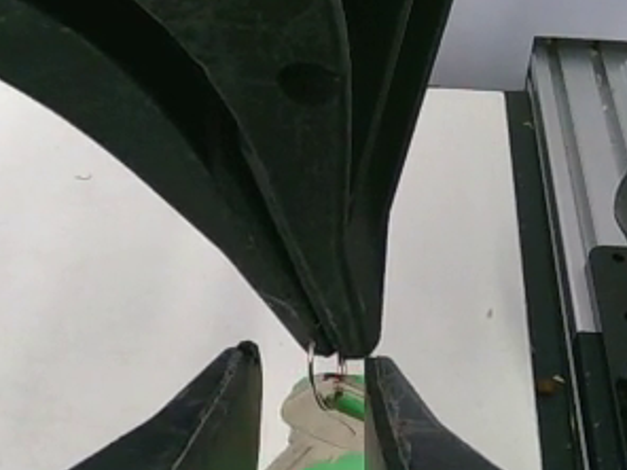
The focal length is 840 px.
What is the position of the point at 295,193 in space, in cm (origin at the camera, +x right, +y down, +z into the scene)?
(-0.3, -0.6, 12.7)

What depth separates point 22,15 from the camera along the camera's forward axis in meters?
0.091

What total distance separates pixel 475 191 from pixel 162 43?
0.384 metres

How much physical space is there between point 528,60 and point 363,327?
0.477 metres

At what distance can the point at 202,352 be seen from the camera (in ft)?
1.298

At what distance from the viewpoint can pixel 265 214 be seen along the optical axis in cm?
13.8

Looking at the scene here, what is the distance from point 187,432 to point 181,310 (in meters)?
0.317

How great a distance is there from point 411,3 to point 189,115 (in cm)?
4.3

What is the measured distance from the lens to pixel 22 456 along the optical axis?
1.168 feet

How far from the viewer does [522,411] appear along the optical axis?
370 mm

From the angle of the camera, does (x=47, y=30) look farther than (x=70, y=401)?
No

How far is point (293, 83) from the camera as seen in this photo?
0.352ft

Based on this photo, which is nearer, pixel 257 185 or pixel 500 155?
pixel 257 185

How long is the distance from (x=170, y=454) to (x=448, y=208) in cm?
38.5

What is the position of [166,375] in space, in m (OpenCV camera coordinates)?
(-0.068, 0.065, 0.386)

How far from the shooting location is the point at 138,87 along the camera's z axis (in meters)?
0.108

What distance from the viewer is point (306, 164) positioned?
0.122 m

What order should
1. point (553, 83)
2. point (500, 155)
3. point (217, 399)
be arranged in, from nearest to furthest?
1. point (217, 399)
2. point (500, 155)
3. point (553, 83)

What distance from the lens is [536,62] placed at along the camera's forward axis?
0.574 m

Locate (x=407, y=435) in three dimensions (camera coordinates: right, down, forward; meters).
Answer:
(0.012, 0.025, 0.101)

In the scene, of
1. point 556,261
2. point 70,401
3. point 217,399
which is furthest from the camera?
point 556,261

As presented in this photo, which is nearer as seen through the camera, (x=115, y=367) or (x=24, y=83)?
(x=24, y=83)

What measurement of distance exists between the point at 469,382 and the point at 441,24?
0.251 metres
